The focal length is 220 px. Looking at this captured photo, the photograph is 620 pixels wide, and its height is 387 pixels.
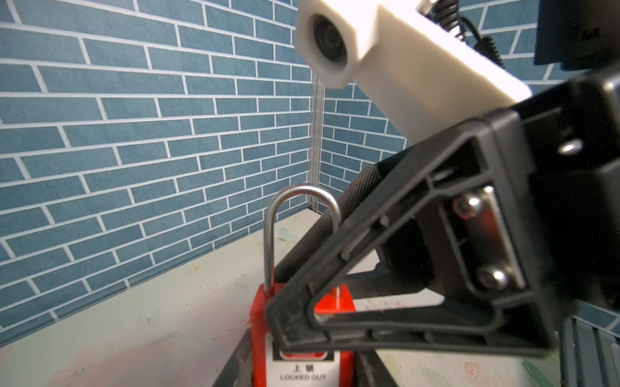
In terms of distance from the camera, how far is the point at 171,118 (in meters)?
0.480

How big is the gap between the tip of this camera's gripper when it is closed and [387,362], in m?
0.378

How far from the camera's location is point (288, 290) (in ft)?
0.229

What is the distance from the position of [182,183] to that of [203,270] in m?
0.214

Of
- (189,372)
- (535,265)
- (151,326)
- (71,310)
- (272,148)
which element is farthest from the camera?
(272,148)

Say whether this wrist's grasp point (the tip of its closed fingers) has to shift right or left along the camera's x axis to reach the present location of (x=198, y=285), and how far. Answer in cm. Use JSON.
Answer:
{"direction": "left", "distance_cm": 24.5}

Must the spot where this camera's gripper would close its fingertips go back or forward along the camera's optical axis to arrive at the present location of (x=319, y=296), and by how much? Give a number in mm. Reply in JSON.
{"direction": "back", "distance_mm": 25}

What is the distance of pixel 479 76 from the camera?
7.4cm

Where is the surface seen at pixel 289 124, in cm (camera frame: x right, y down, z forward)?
(-4.0, -26.7, 71.6)

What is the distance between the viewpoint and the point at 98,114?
15.71 inches

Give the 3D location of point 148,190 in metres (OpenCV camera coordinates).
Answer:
(-0.348, -0.046, 0.495)

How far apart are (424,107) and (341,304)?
86 mm

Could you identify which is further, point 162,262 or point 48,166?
point 162,262

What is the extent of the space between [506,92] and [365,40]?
0.051m

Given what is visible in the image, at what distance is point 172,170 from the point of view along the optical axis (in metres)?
0.516

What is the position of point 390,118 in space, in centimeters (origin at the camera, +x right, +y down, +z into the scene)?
(4.7, -4.6, 11.5)

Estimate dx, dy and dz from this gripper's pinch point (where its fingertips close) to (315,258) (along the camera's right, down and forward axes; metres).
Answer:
(0.005, -0.037, -0.023)

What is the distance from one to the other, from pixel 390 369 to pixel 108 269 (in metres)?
0.617

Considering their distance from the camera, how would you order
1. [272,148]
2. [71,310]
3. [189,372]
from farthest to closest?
1. [272,148]
2. [71,310]
3. [189,372]

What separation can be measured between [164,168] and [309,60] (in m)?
0.513

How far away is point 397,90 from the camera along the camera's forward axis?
0.323ft

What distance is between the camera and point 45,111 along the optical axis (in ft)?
1.167

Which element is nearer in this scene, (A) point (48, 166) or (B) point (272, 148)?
(A) point (48, 166)

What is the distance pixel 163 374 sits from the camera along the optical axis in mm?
357

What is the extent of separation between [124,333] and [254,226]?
419 millimetres

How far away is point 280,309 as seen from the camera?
0.070 meters

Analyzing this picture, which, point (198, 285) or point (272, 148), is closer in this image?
point (198, 285)
